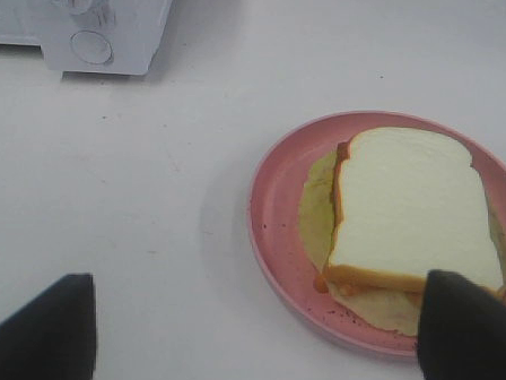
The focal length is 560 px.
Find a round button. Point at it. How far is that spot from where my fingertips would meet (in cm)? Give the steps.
Where the fingertips would meet: at (259, 312), depth ≈ 12.0 cm
Round button: at (89, 45), depth ≈ 50.3 cm
Forward = object depth - fingertip depth = 50.3 - 12.0 = 38.3 cm
Right of the fingertips ≈ -15.0 cm
Down from the fingertips ≈ -13.7 cm
Total distance = √(forward² + right² + down²) = √(38.3² + (-15.0)² + (-13.7)²) = 43.4 cm
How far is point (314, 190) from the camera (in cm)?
42.2
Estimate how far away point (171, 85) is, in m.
0.54
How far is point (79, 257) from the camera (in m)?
0.41
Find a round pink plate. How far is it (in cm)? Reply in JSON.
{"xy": [277, 187], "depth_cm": 44.3}
